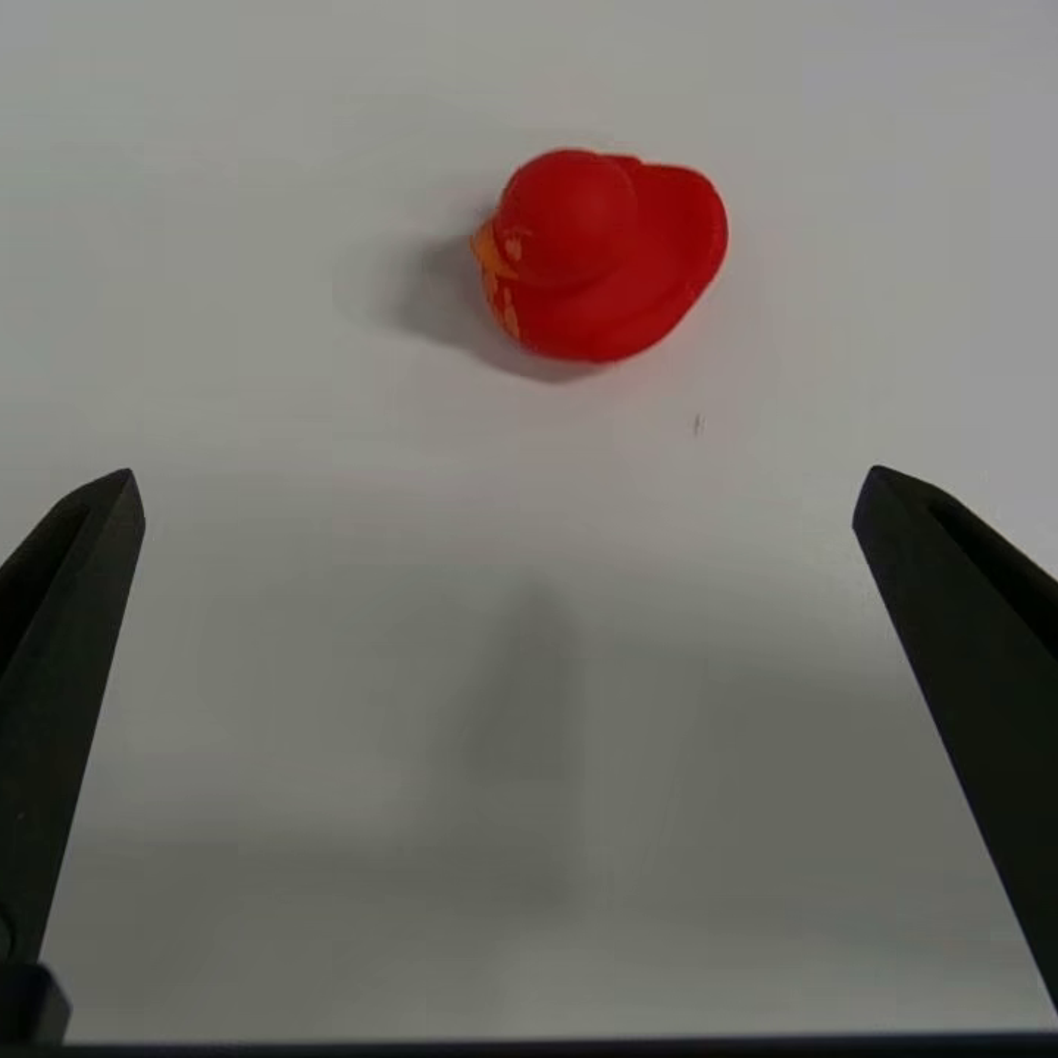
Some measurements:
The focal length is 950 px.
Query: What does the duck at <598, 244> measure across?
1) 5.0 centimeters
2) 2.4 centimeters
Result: 1
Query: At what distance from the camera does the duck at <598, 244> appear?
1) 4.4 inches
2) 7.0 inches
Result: 2
